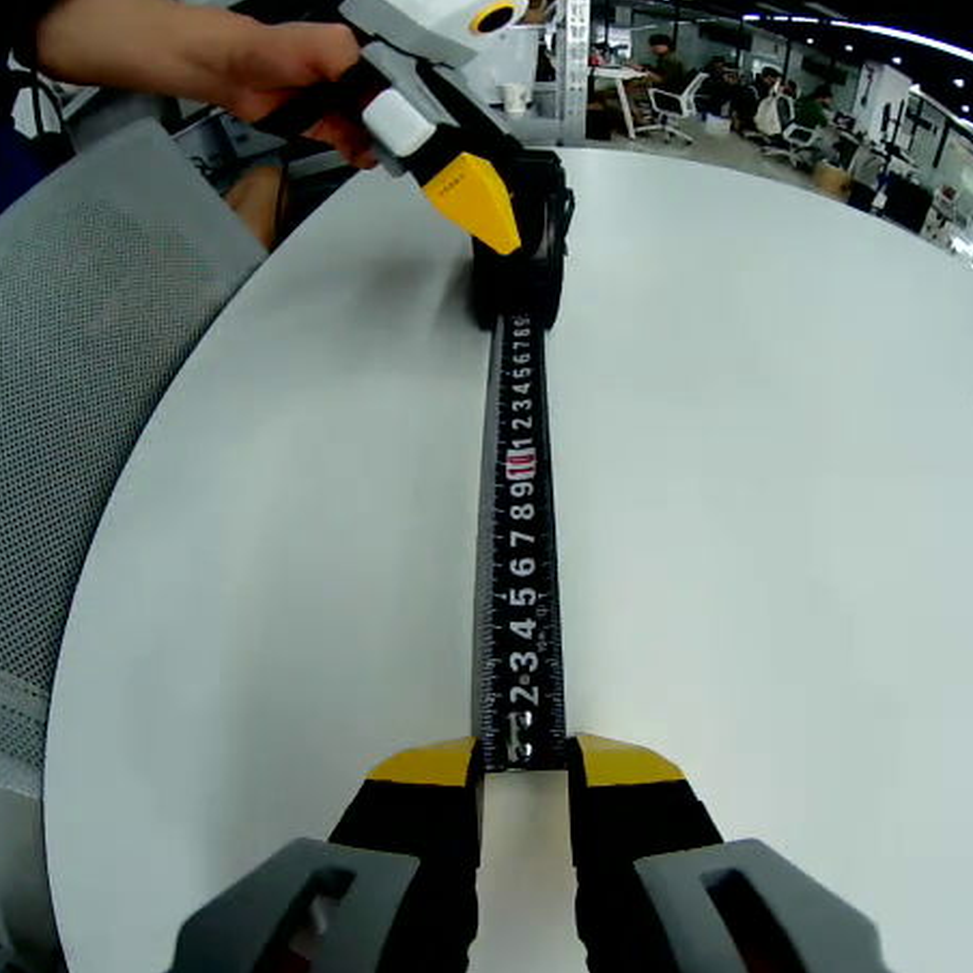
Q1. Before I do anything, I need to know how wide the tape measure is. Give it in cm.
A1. 2.4 cm

